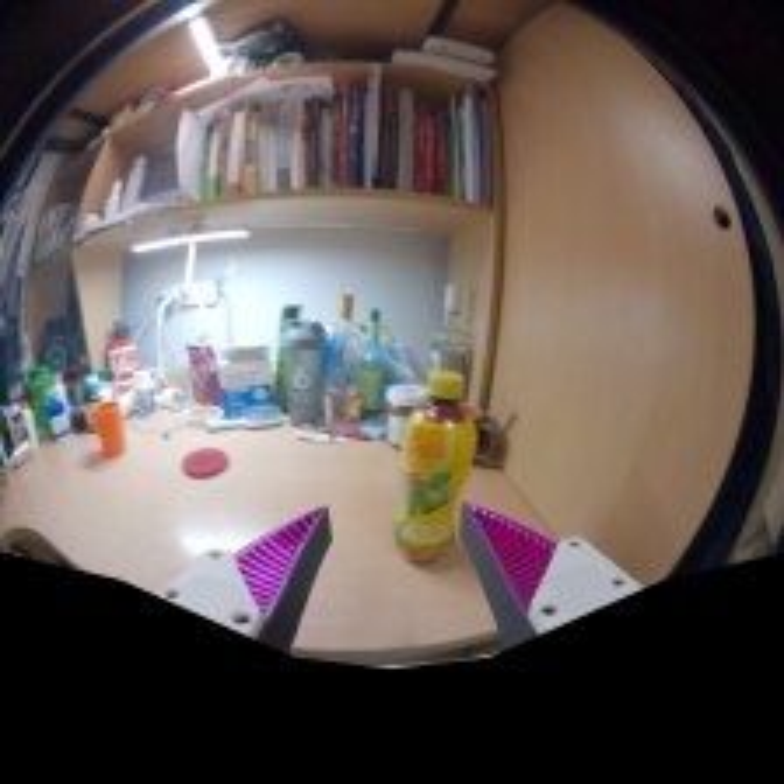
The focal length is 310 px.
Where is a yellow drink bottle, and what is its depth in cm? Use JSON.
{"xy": [439, 442], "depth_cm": 25.5}
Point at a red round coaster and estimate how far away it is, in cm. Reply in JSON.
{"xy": [201, 463], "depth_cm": 42.9}
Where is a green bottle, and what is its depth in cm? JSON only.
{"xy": [372, 369], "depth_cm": 66.0}
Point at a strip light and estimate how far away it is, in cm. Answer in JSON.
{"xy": [229, 232], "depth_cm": 49.0}
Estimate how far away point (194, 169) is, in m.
0.380
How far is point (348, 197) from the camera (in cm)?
44.2
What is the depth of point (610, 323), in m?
0.271
